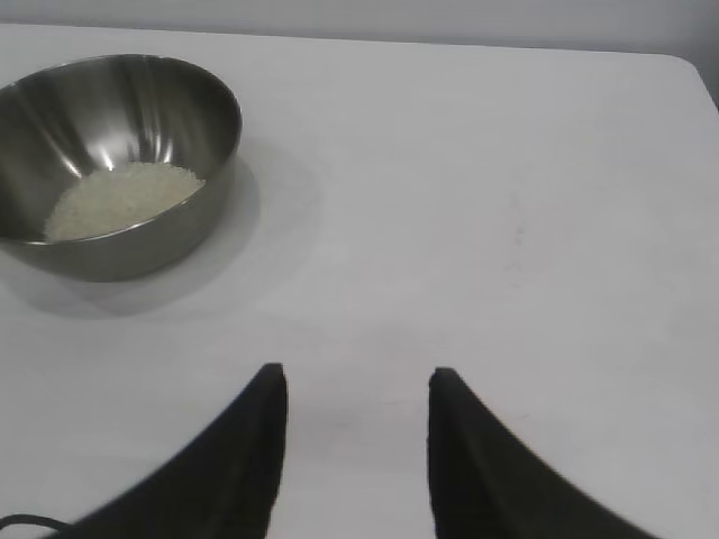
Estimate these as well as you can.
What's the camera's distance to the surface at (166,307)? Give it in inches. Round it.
14 in.

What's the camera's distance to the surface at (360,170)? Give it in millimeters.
430 mm.

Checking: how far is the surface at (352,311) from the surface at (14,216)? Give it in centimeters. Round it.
22 cm.

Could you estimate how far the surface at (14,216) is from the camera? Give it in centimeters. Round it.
36 cm.

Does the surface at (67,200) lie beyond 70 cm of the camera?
No.

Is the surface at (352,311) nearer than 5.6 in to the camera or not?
No.

